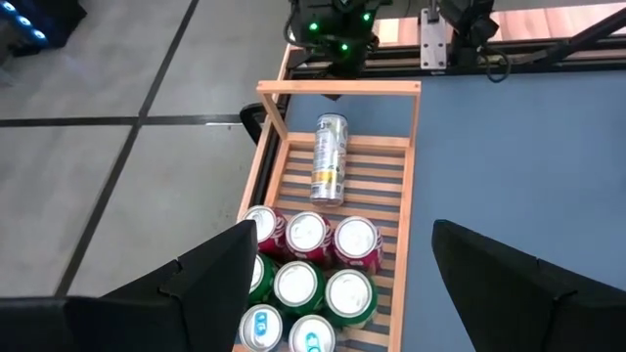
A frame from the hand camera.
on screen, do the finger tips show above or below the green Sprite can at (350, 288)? Above
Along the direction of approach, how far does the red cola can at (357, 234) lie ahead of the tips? 25.8 centimeters
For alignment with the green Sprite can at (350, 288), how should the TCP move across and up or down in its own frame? 3.0 centimeters right; 19.3 centimeters down
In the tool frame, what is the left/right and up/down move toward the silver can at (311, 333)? 1.5 centimeters left; 22.1 centimeters down
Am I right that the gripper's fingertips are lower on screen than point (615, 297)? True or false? False
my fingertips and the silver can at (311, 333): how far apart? 27.9 centimeters
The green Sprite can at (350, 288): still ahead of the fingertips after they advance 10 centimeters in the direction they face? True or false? True
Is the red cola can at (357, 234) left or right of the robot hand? Right
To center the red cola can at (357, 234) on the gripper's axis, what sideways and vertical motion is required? 4.2 centimeters right; 14.7 centimeters down
